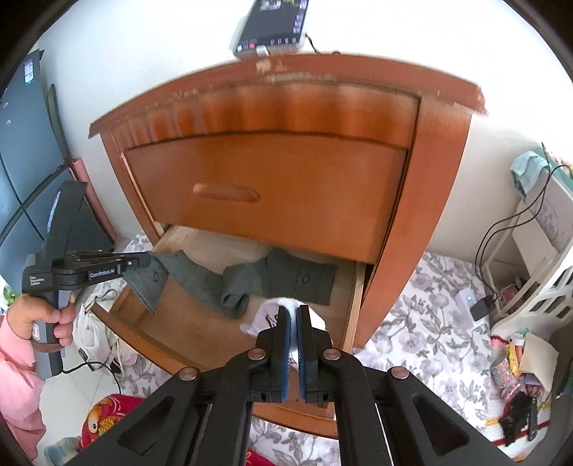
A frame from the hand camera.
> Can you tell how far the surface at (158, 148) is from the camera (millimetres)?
roughly 219 millimetres
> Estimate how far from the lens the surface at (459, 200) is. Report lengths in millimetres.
roughly 459 millimetres
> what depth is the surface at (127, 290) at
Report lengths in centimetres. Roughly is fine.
roughly 29 centimetres
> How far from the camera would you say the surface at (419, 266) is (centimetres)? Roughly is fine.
roughly 56 centimetres
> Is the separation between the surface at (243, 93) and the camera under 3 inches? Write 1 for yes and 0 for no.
0
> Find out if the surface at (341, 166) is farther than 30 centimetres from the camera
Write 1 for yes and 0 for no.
0
